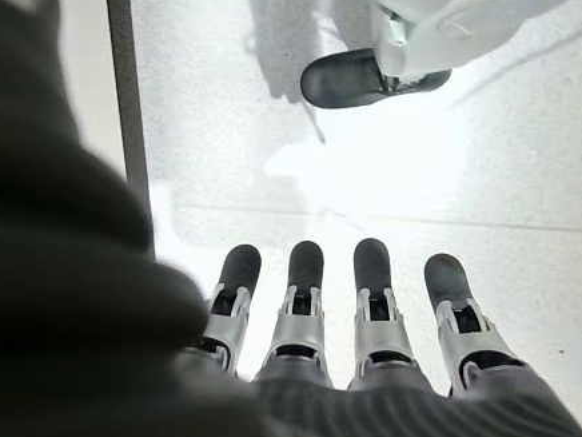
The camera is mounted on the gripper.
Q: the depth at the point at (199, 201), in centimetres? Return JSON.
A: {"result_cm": 60.4}
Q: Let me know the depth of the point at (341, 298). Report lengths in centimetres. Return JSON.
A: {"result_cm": 62.3}
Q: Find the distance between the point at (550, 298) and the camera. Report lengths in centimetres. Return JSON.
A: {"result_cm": 58.2}
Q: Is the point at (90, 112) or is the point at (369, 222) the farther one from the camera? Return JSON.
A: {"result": "point at (369, 222)"}
